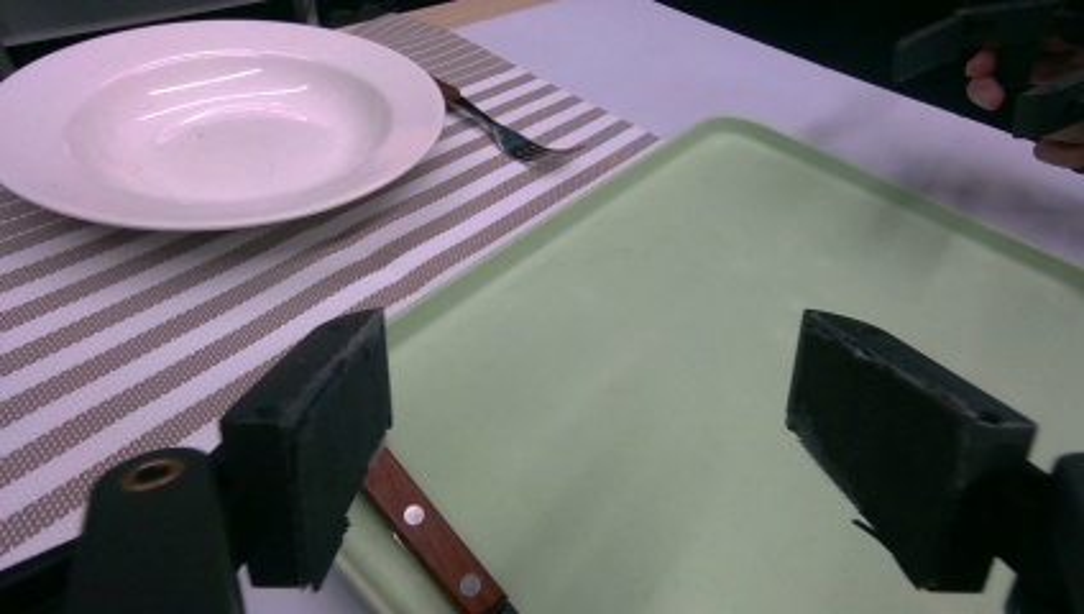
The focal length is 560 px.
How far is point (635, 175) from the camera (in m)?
0.334
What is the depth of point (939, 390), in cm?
7.0
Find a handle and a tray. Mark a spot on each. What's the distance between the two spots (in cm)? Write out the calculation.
Handle: pixel (425, 538), depth ≈ 16.6 cm
Tray: pixel (665, 336), depth ≈ 25.0 cm
Difference in the image plane ≈ 10.7 cm
Depth difference = 25.0 - 16.6 = 8.4 cm
Total distance = √(difference in the image plane² + depth difference²) = √(10.7² + 8.4²) = 13.6 cm
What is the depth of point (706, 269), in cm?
28.7
